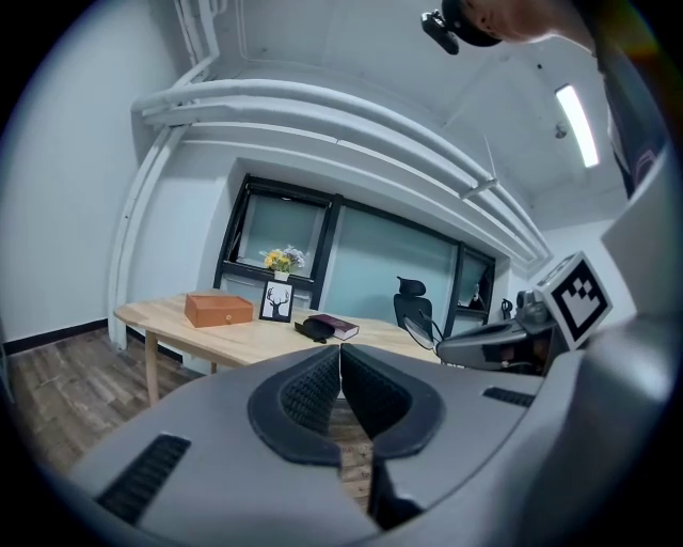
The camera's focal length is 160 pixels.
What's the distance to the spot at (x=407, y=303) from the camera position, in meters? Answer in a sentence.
The range from the camera to the spot at (x=407, y=303) is 1.260 meters.
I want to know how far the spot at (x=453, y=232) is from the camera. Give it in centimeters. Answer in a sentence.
The depth of the spot at (x=453, y=232) is 163.7 centimeters.
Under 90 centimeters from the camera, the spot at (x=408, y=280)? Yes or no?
no
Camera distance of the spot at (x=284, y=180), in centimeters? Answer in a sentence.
Along the camera's viewing axis, the spot at (x=284, y=180) is 136.2 centimeters out.
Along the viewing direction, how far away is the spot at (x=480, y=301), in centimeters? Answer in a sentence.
The camera sees the spot at (x=480, y=301) at a depth of 209.4 centimeters.
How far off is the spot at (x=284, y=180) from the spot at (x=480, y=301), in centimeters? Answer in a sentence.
The distance separating the spot at (x=480, y=301) and the spot at (x=284, y=180) is roughly 320.6 centimeters.
